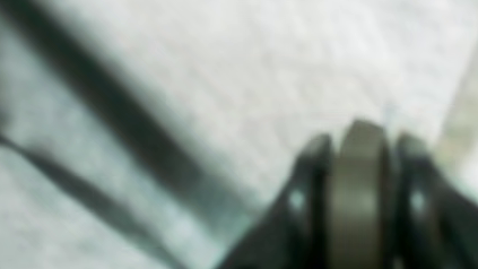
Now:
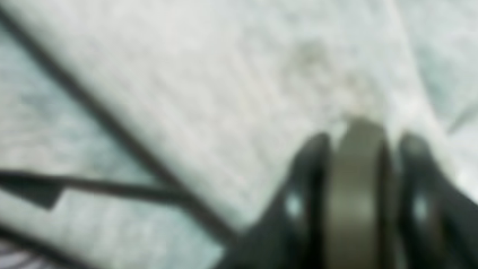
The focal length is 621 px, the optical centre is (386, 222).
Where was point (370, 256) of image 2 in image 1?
on the gripper
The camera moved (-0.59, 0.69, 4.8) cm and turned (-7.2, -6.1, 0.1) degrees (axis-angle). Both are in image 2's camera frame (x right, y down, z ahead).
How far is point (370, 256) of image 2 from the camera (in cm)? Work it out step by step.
Same point in image 1: it moves with the camera, so can't triangulate
Estimated depth ≈ 9.1 cm
